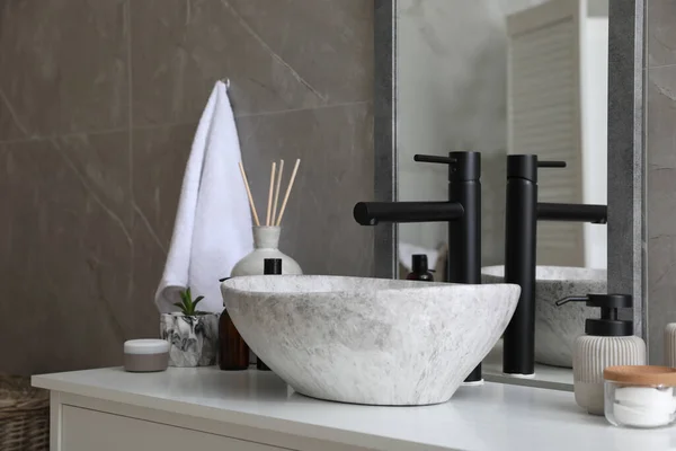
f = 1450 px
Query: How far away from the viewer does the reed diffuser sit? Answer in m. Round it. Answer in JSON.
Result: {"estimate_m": 2.3}
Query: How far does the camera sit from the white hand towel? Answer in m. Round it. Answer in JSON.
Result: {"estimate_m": 2.4}
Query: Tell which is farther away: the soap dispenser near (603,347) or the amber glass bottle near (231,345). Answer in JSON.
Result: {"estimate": "amber glass bottle"}
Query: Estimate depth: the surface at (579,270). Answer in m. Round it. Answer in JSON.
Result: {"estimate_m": 2.0}
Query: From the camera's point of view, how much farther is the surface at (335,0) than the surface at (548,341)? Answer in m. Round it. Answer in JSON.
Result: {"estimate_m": 0.3}
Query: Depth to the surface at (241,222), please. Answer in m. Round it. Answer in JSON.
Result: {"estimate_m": 2.4}
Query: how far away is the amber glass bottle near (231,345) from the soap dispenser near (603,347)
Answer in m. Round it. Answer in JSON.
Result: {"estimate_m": 0.6}
